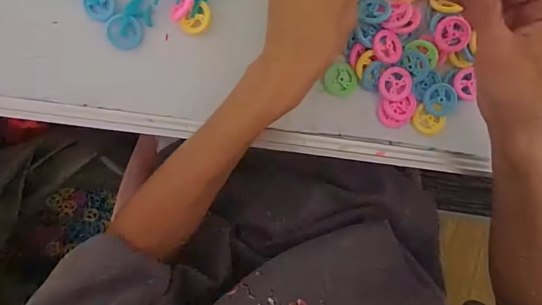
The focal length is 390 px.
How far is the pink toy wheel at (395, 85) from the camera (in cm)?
34.2
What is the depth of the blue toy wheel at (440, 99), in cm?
34.9
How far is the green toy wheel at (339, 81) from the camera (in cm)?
34.6
